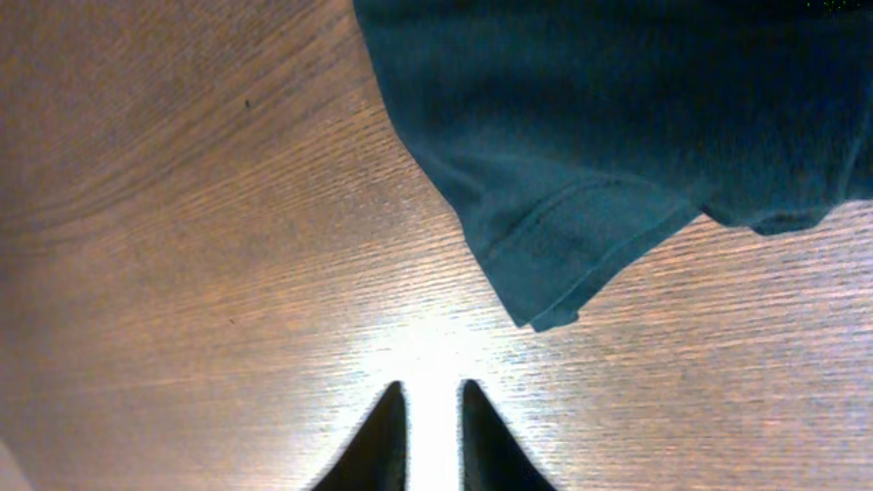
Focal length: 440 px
Operator: What lateral correction lines the TCP up with the navy garment at (602, 117)?
(a) 0.045 meters to the left
(b) 0.045 meters to the right
Robot: (b)
Operator: How far is it, along the gripper's heading, from the fingertips to the navy garment at (602, 117)?
(a) 0.090 meters
(b) 0.159 meters
(c) 0.279 meters
(d) 0.051 meters
Robot: (d)
